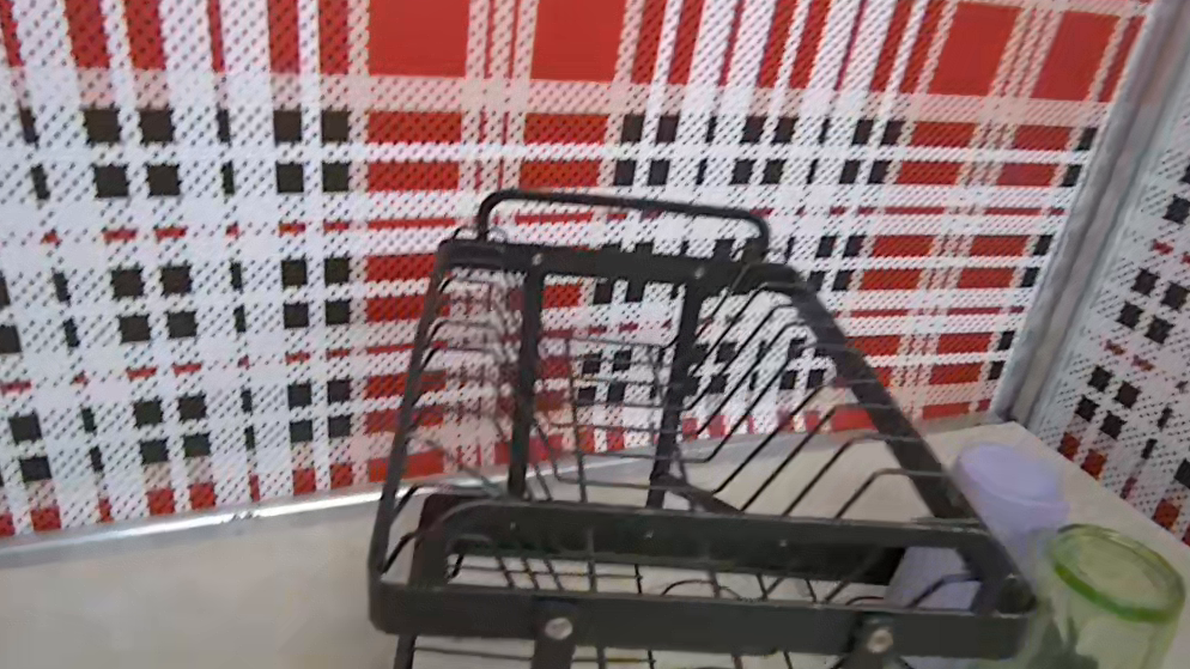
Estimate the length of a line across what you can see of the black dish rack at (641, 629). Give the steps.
Actual span: about 19.8 cm
Edges: (371, 617), (1011, 647)
Span in the image = sqrt((1011 - 371)^2 + (647 - 617)^2) = 641 px
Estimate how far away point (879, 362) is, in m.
0.836
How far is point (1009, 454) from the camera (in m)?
0.502
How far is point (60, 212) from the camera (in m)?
0.513
